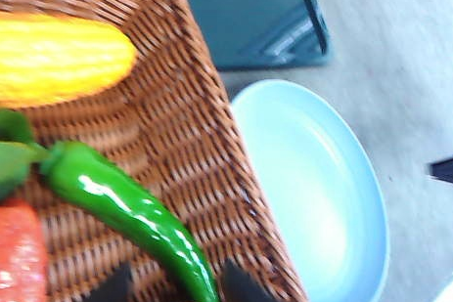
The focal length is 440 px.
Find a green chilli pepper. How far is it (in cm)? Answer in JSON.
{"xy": [82, 176], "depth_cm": 22.5}
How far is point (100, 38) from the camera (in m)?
0.245
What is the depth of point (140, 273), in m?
0.264
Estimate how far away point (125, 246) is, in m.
0.263
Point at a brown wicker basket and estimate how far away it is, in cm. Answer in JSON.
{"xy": [162, 124], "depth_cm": 28.8}
